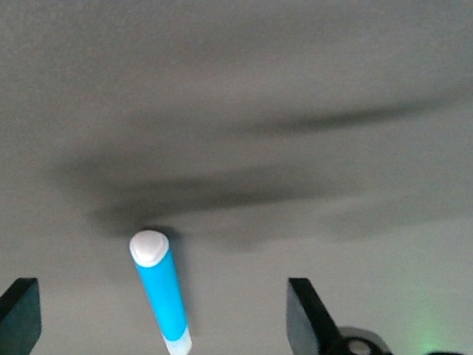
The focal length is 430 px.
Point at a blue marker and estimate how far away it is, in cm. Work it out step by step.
Pixel: (161, 295)
Edges: (148, 300), (180, 289)
Span in the image = sqrt((180 - 148)^2 + (300 - 289)^2) = 34 px
Physical span ≈ 1.5 cm
Depth = focal length * physical span / span in the image = 430 * 1.5 / 34 = 19.0 cm
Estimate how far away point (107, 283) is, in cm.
20.9
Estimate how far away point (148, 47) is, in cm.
10.5
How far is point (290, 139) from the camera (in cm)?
12.9
